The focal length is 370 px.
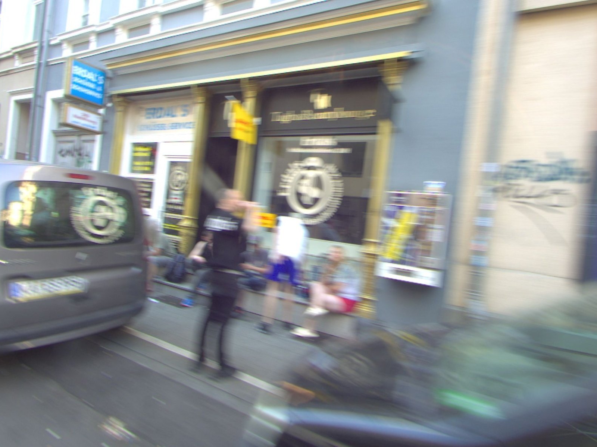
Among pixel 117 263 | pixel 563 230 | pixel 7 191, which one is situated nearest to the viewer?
pixel 7 191

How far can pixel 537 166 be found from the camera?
13.1ft

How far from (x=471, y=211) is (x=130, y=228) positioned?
378 cm

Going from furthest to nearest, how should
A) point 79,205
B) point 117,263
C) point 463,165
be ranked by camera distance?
point 463,165, point 117,263, point 79,205

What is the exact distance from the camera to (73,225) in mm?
3900

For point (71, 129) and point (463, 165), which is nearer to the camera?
point (463, 165)

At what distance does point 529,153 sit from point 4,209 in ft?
16.3

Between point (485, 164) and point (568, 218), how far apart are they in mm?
982

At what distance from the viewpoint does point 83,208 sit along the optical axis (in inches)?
128

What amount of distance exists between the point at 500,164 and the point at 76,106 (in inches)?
374

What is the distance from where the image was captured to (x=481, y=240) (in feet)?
13.3

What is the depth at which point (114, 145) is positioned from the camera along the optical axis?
25.5ft

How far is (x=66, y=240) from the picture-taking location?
140 inches

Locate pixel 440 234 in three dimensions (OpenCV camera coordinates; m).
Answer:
(1.58, 0.12, 4.12)

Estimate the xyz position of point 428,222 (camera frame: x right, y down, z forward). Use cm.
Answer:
(149, -1, 421)

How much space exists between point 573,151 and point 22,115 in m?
13.1

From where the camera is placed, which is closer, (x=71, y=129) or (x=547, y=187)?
(x=547, y=187)

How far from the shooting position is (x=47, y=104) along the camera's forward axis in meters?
9.47

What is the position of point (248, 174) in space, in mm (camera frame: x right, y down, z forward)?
(-824, -778, 6079)

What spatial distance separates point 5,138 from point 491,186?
12.7 meters

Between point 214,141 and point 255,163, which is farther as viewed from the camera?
point 214,141

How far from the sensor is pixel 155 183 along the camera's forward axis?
24.3 ft

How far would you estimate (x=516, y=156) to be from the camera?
13.4 feet
